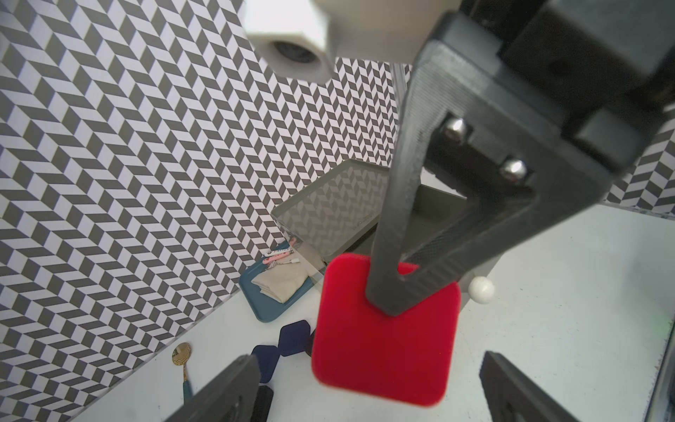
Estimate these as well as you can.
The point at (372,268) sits 96 millimetres from the camera.
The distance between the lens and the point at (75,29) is 355 millimetres.
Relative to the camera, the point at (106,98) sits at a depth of 396 millimetres.
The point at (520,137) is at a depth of 71 millimetres.
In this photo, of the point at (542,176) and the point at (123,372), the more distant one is the point at (123,372).
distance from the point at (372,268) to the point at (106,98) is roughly 566 millimetres
